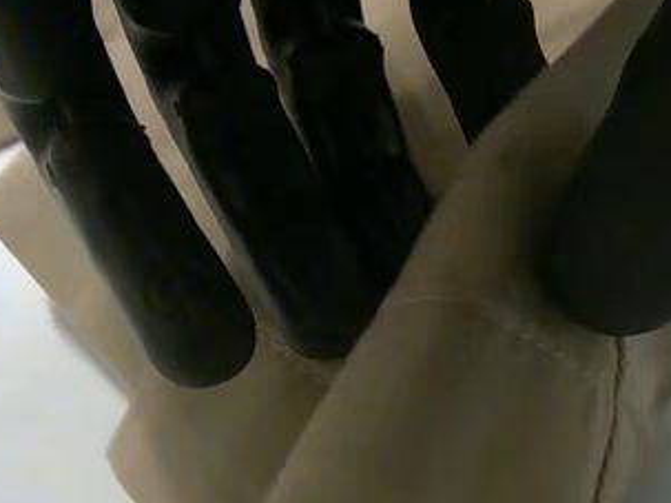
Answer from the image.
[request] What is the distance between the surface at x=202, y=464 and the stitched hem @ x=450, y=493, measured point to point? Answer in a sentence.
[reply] It's about 6.2 cm.
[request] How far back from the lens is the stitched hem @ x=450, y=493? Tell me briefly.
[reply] Close to 10.5 cm.
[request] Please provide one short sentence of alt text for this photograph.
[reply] Black gripper fingers rest against folds of brownish fabric.
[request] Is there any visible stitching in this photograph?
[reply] Yes, lines of stitching are visible.
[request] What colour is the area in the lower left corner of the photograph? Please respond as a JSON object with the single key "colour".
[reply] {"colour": "white"}
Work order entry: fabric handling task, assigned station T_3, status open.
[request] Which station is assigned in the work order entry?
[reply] The assigned station is T_3.
